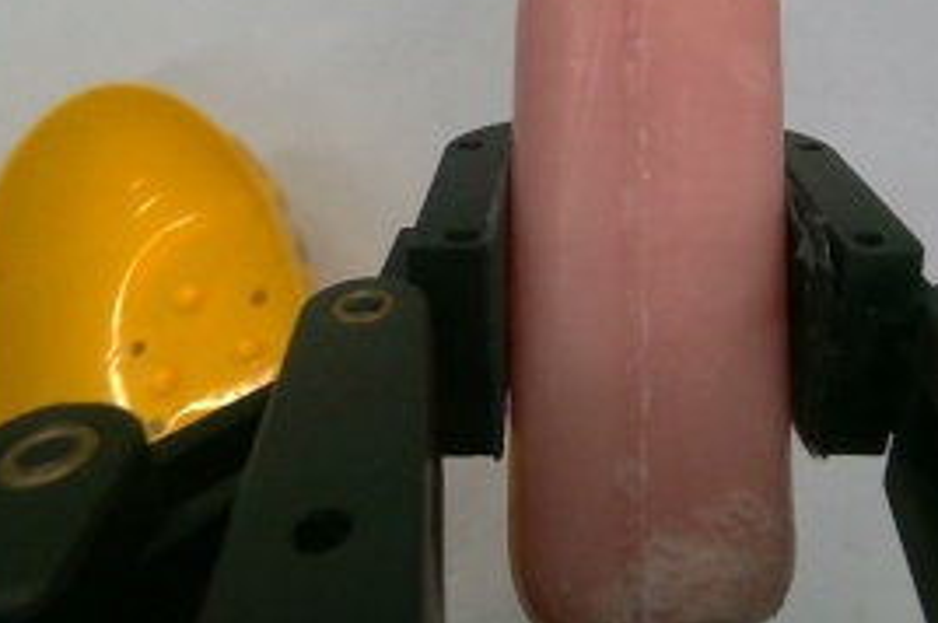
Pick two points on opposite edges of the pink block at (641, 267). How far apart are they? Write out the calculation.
Actual size ≈ 3.1 cm
Endpoints: (512, 267), (785, 267)
Size in pixels = 785 - 512 = 273 px
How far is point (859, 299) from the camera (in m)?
0.077
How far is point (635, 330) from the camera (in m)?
0.079
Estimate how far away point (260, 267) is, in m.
0.191
